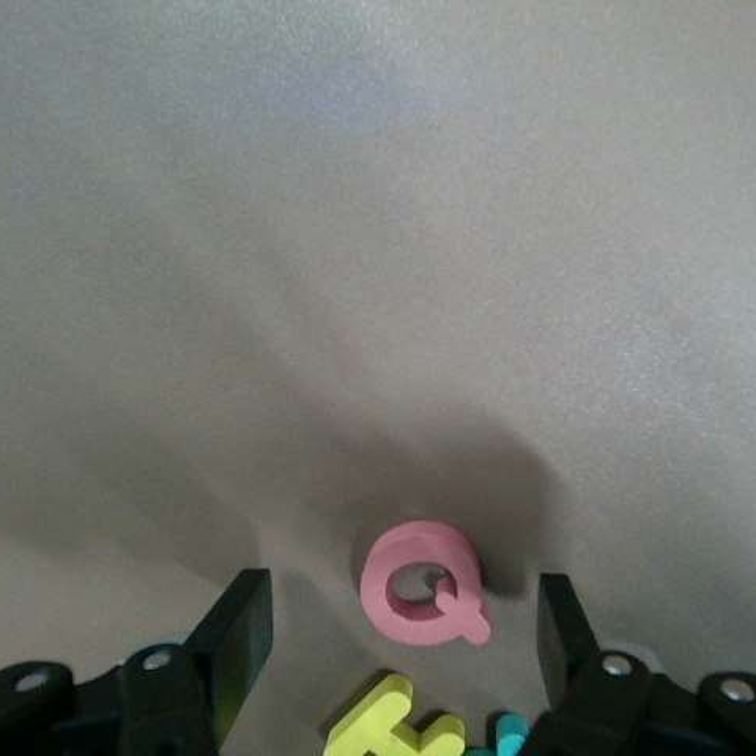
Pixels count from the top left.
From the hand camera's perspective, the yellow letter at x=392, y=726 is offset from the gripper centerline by 33 mm down.
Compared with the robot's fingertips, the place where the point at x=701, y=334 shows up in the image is higher.
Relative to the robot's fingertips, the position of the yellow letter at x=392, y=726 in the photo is lower.
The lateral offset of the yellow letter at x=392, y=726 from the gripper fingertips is 3 mm left.
